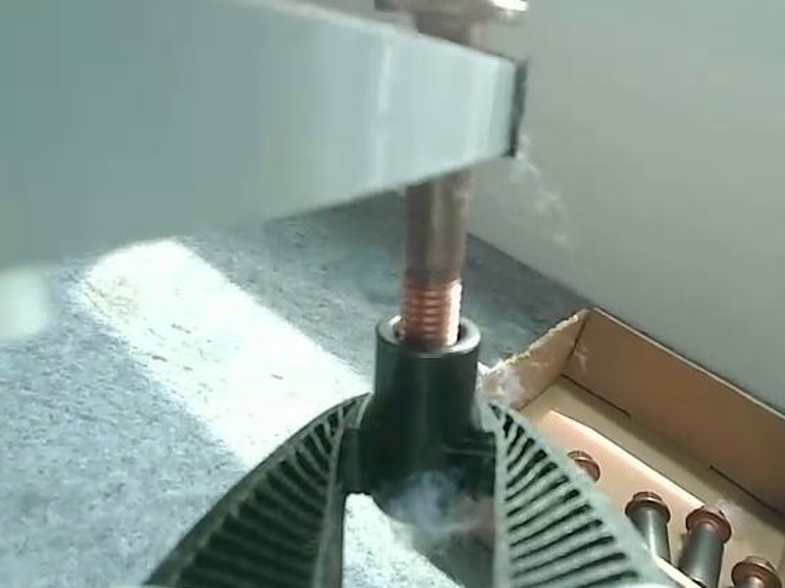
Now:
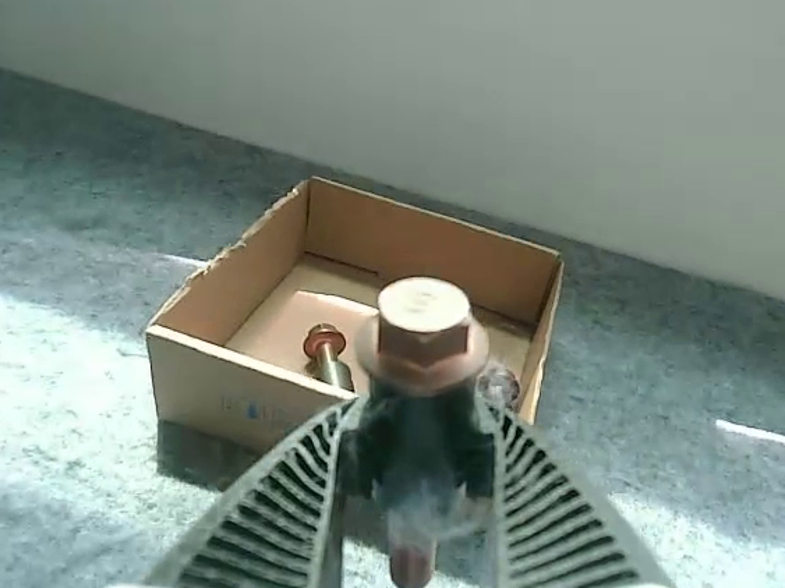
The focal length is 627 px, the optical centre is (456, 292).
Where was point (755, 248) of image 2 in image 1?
out of view
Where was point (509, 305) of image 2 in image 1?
[768, 490]
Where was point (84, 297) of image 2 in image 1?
[374, 362]
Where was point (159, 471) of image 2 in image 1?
[414, 546]
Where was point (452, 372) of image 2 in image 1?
moved
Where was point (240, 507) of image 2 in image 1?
on the gripper
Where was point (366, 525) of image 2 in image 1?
out of view
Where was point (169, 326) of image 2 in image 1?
hidden
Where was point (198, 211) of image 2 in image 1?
[472, 310]
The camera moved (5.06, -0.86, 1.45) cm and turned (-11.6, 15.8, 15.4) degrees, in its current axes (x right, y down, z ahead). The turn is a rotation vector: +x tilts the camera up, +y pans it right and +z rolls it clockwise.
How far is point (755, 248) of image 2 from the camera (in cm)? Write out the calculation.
Match in image 1: out of view, so can't triangulate
Depth by eye: about 44.9 cm
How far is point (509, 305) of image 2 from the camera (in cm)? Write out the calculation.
Match in image 1: (768, 490)
Lens distortion: small
Without the rotation = (768, 490) rotated by (11.6, -15.8, -15.4) degrees = (589, 289)
Disparity in x = 589 - 509 = 80 px
Pixels from centre = 589 - 456 = 133 px
Depth = (focal length * move right - pixels from centre * move ahead) / disparity = (627 * 5.06 - 133 * 1.45) / 80 = (3172.62 - 192.85) / 80 = 2979.77 / 80 = 37.2 cm
